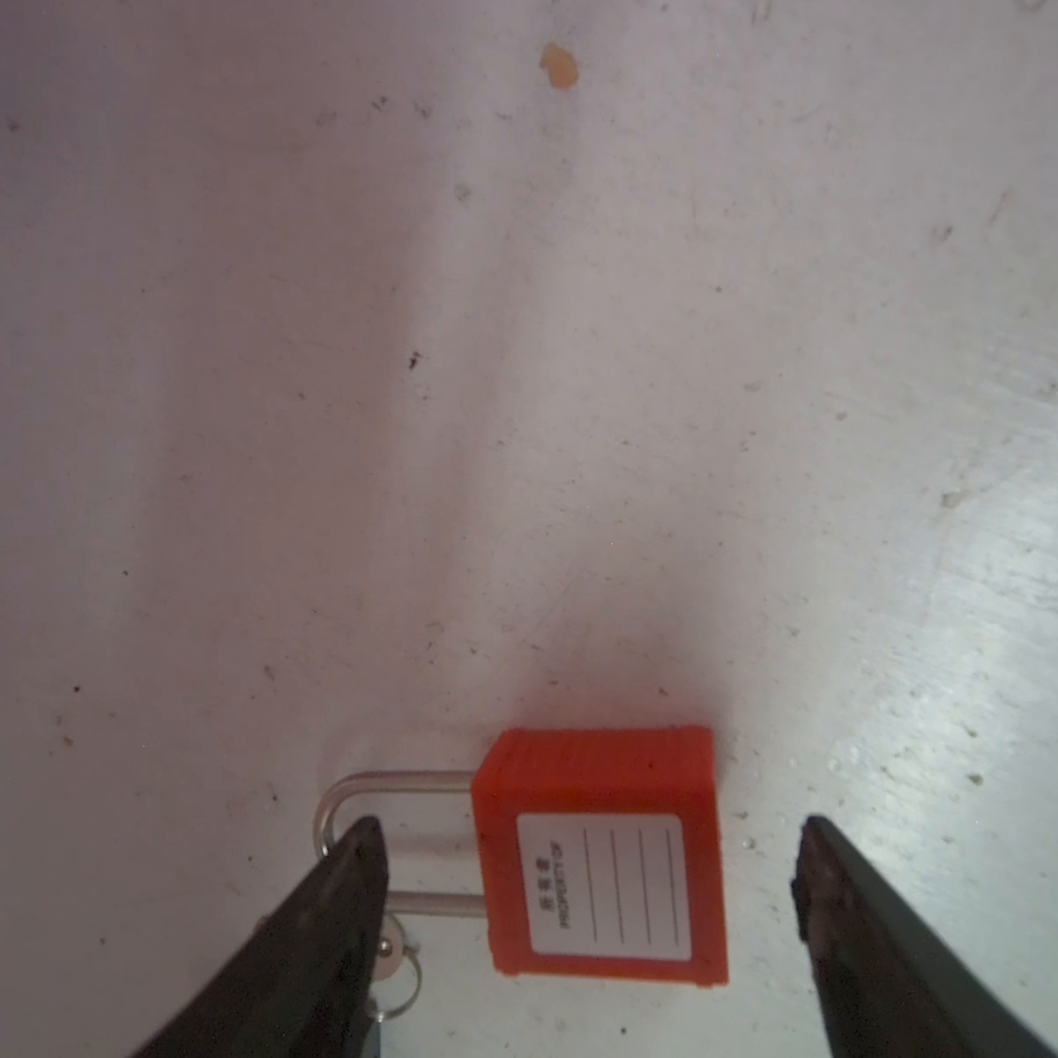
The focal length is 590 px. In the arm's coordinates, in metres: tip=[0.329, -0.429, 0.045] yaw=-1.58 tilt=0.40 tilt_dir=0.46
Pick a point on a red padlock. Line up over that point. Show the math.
Red padlock: pixel (600, 853)
Spot straight below the gripper: (598, 812)
Error right in the picture ≈ 0.001 m
Error up in the picture ≈ -0.008 m
Picture right, in the arm's axes = (cos(yaw), sin(yaw)) = (cos(-1.58), sin(-1.58)) = (-0.009, -1.000)
Picture up, in the arm's axes = (-sin(yaw), cos(yaw)) = (1.000, -0.009)
Move = error right × picture right + error up × picture up = 0.001 × (-0.009, -1.000) + (-0.008) × (1.000, -0.009) = (-0.008, -0.001) m
Target = tip + move = (0.329, -0.429) + (-0.008, -0.001) = (0.321, -0.430) m
Distance to move = √((-0.008)² + (-0.001)²) = 0.008 m
Lined up before the move (within 0.02 m)? 0.008 < 0.02, so yes
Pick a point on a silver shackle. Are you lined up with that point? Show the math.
Silver shackle: pixel (380, 779)
Spot straight below the gripper: (598, 812)
Error right in the picture ≈ -0.054 m
Error up in the picture ≈ -0.009 m, after correcting for the viewing angle (in raw pixels, the point is above the landing spot)
Picture right, in the arm's axes = (cos(yaw), sin(yaw)) = (cos(-1.58), sin(-1.58)) = (-0.009, -1.000)
Picture up, in the arm's axes = (-sin(yaw), cos(yaw)) = (1.000, -0.009)
Move = error right × picture right + error up × picture up = -0.054 × (-0.009, -1.000) + (-0.009) × (1.000, -0.009) = (-0.009, 0.054) m
Target = tip + move = (0.329, -0.429) + (-0.009, 0.054) = (0.320, -0.375) m
Distance to move = √((-0.009)² + 0.054²) = 0.055 m
Lined up (within 0.02 m)? 0.055 ≥ 0.02, so no
